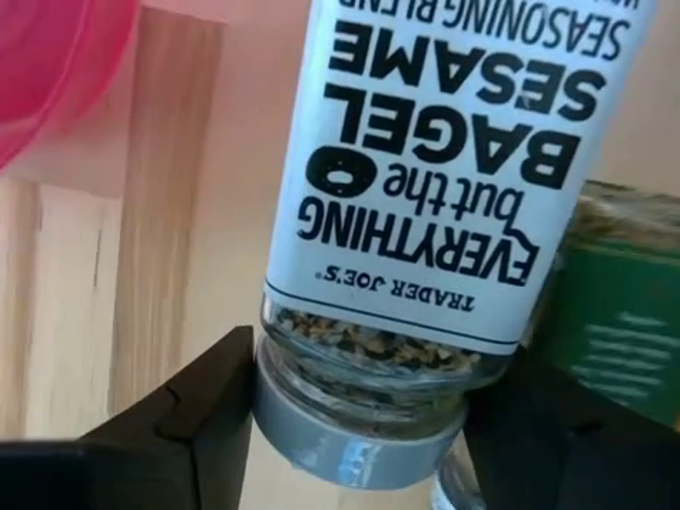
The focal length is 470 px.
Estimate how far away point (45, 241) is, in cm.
14.0
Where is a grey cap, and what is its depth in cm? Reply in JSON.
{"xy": [355, 460], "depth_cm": 8.0}
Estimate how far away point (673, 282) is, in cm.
9.4
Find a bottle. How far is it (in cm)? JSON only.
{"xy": [457, 90], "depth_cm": 5.9}
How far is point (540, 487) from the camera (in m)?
0.07
